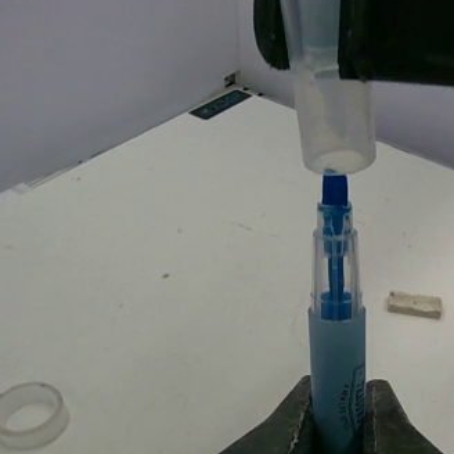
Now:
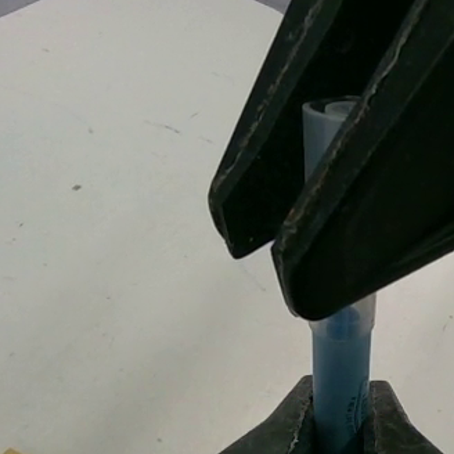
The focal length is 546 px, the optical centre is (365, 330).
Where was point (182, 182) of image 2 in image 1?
[250, 269]
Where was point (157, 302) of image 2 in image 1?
[224, 369]
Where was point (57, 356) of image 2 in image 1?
[141, 412]
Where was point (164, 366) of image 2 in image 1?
[227, 422]
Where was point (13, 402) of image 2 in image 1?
[104, 448]
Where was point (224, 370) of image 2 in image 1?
hidden
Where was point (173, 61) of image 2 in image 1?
[249, 172]
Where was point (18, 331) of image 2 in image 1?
[112, 391]
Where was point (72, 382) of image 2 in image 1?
[152, 434]
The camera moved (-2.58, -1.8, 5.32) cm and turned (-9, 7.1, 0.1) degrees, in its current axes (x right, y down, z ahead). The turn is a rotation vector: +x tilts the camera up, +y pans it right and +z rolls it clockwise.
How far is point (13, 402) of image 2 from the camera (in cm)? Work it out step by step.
Same point in image 1: (104, 448)
Lens distortion: too large to triangulate
Depth by eye: about 33.9 cm
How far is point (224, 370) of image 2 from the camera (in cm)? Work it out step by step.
Same point in image 1: hidden, so can't triangulate
Depth by eye: about 38.5 cm
